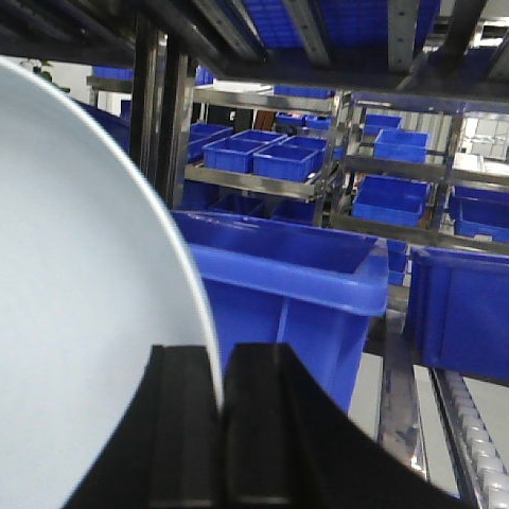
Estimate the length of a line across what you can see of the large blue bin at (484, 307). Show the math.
Actual size ≈ 18.2 cm
Endpoints: (478, 373), (490, 255)
Apparent size = √((490 - 478)² + (373 - 255)²) = 119 px
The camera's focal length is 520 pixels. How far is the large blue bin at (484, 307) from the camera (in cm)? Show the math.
Depth = focal length × actual size / apparent size = 520 × 18.2 / 119 = 79.5 cm
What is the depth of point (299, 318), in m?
0.322
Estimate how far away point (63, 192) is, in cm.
14.9
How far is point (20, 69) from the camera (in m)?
0.129
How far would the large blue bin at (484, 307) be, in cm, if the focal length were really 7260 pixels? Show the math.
Depth = focal length × actual size / apparent size = 7260 × 18.2 / 119 = 1110.4 cm
